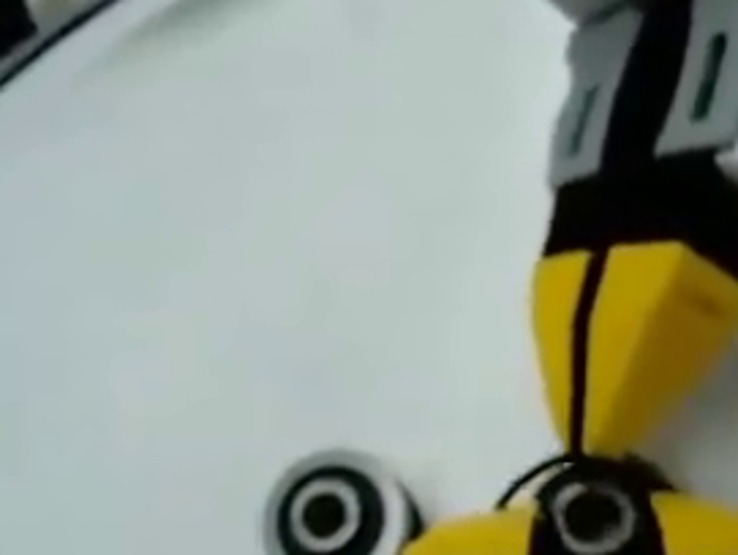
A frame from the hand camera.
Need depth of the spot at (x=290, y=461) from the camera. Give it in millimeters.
around 183 mm
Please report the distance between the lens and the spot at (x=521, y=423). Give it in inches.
around 6.5 in
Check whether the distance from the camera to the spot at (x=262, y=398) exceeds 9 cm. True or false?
true
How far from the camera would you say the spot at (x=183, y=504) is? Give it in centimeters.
around 18.5 cm
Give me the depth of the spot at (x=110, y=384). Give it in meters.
around 0.239 m
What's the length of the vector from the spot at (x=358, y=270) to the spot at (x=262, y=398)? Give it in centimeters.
around 6.5 cm
